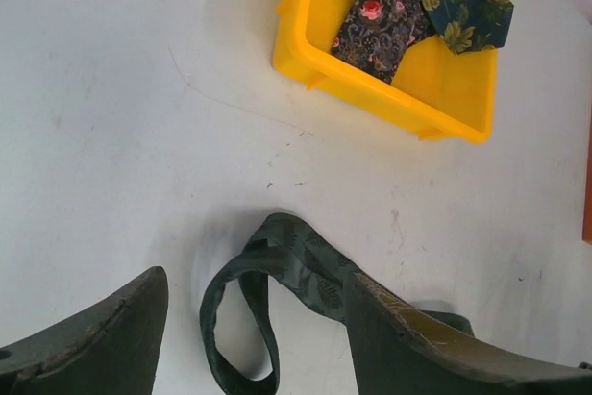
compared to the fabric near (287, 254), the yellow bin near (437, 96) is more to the right in this shot.
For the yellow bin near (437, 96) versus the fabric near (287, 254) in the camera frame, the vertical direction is up.
